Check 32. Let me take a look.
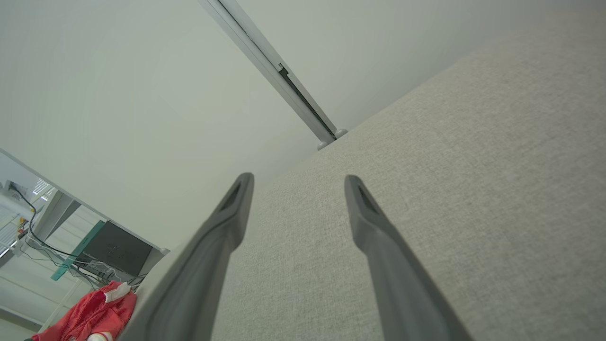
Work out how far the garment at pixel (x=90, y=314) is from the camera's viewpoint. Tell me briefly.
Somewhere near 0.460 m.
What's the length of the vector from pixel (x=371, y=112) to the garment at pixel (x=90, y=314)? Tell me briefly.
I'd say 0.829 m.
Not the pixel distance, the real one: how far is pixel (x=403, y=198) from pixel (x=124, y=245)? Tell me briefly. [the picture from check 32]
Approximately 2.211 m.
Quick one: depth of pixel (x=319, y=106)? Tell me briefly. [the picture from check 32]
Approximately 0.677 m.
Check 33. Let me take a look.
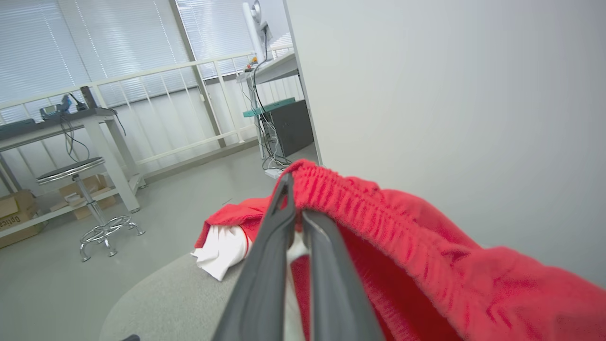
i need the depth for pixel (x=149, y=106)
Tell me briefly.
The camera is 2.367 m from pixel (x=149, y=106).
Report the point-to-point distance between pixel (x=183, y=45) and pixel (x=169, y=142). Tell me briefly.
roughly 1.039 m
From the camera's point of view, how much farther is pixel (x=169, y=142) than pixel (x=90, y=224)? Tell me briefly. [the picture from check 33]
Around 0.576 m deeper.
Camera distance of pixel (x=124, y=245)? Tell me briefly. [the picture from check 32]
It's about 1.766 m away.
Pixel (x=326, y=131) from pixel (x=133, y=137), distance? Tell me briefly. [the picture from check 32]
Best guess: 0.638 m.
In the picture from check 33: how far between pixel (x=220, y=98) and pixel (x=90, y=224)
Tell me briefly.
Looks like 1.740 m.
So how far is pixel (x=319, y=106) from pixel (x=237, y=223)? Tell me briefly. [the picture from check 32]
0.631 m
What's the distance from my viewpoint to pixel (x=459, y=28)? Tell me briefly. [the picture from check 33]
Approximately 0.449 m.
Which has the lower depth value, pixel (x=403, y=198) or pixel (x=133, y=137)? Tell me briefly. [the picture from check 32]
Going with pixel (x=403, y=198).
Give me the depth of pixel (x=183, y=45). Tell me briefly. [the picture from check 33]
That's 2.380 m.
